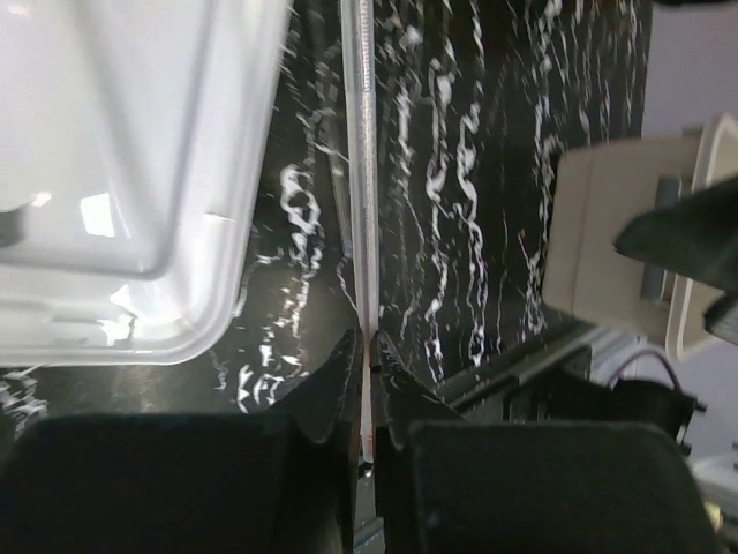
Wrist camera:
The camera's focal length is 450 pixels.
How far into the scene is the spot at pixel <138, 236>, counting from the camera (inches)? Don't use digits.
Nine inches.
Which is the more distant of the spot at pixel <14, 268> and the spot at pixel <227, 410>?
The spot at pixel <227, 410>.
Which of these is closer to the viewer: the spot at pixel <81, 181> or the spot at pixel <472, 74>?
The spot at pixel <81, 181>.
Camera-wise, the spot at pixel <400, 141> or the spot at pixel <279, 194>, which is closer?
The spot at pixel <279, 194>.
